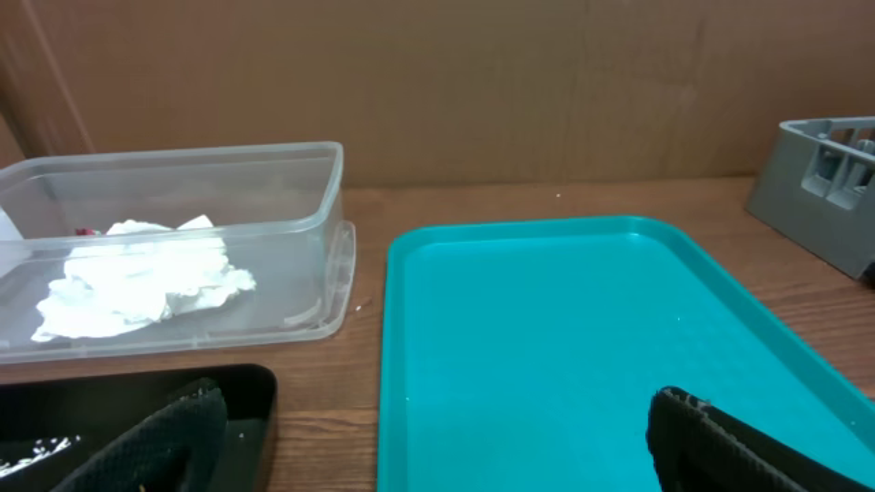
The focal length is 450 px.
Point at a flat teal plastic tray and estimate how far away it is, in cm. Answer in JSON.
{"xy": [574, 315], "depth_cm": 36.9}
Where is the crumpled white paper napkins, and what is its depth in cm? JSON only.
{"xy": [137, 280], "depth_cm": 33.4}
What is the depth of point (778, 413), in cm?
28.2
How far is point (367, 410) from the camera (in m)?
0.293
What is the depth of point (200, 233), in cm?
30.2
